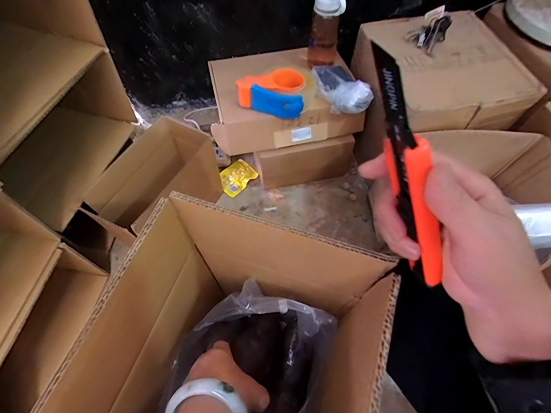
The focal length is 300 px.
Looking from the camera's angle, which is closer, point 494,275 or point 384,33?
point 494,275

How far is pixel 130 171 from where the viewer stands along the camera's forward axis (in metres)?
0.668

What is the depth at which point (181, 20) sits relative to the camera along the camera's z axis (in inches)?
28.60

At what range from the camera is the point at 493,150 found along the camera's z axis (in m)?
0.681

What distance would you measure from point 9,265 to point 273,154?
57.2 centimetres

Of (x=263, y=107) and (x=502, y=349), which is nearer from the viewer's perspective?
(x=502, y=349)

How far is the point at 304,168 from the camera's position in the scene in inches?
32.14

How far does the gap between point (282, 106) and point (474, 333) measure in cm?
57.7

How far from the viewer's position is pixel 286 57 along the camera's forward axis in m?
0.807

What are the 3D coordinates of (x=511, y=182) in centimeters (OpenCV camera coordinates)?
(56.4, -5.7, 71.6)

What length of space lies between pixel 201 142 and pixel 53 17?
334mm

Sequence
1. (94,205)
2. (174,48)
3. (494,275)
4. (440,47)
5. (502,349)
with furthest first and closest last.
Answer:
(174,48)
(440,47)
(94,205)
(502,349)
(494,275)

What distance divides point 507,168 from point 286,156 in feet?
1.708

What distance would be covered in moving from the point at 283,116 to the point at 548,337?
621mm

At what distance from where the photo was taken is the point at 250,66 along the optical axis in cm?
76.3

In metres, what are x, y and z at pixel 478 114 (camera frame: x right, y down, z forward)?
(0.440, -0.198, 0.648)

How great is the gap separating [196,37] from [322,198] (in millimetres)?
538

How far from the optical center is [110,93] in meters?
0.654

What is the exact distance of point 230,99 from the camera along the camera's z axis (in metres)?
0.725

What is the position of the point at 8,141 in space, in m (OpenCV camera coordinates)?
(-0.403, -0.098, 0.451)

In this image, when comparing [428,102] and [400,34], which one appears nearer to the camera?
[428,102]

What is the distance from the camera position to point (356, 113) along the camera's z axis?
0.712m

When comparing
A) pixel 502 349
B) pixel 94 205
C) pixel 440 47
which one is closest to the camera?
pixel 502 349
